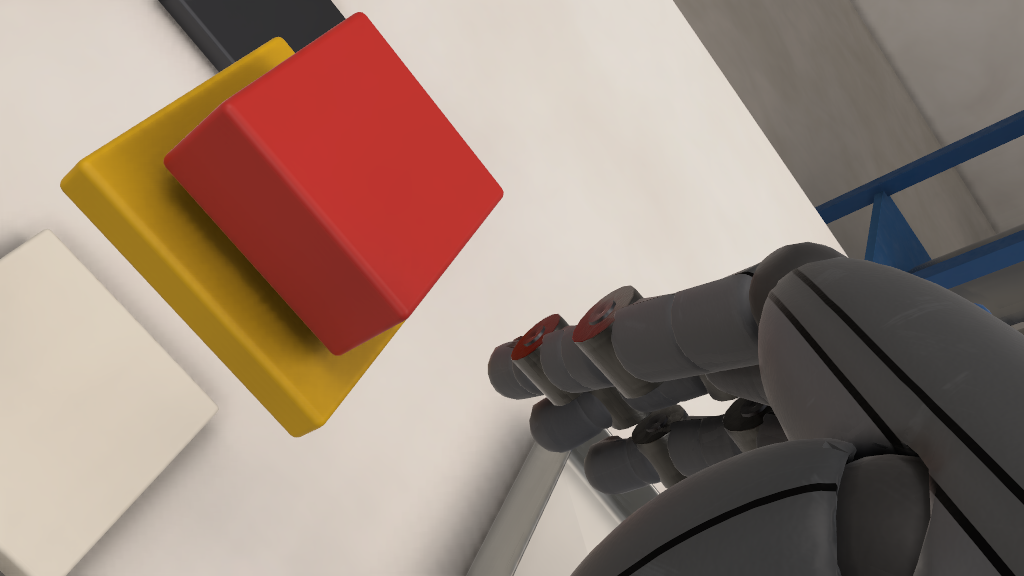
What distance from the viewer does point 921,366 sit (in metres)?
0.085

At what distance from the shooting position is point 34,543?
0.973 feet

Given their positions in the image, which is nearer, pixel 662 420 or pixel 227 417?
pixel 662 420

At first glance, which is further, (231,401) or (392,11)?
(392,11)

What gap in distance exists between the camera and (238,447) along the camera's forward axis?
377mm

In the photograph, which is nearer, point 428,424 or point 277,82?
point 277,82

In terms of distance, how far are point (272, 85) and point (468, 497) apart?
30.0cm

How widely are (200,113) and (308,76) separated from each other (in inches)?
1.31

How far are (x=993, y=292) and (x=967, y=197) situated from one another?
113.91 inches

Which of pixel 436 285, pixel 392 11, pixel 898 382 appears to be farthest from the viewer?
pixel 392 11

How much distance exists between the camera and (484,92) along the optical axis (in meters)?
0.596

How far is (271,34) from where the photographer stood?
46.1cm

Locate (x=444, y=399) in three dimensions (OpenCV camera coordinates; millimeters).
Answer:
(-33, 55, 469)

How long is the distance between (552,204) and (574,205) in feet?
0.078

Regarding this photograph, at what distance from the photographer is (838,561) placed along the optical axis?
2.97 inches

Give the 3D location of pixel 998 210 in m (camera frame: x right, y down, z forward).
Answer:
(2.619, -0.417, 5.143)

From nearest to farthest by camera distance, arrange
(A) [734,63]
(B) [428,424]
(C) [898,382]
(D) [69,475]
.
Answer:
(C) [898,382], (D) [69,475], (B) [428,424], (A) [734,63]

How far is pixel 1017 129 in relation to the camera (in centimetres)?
266.3

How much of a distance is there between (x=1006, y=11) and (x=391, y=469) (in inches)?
198.08

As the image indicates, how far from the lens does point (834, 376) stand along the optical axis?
0.303ft

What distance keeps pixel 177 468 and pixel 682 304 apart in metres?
0.274

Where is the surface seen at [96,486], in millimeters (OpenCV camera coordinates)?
(-138, 66, 317)

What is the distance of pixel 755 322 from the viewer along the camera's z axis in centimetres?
12.4
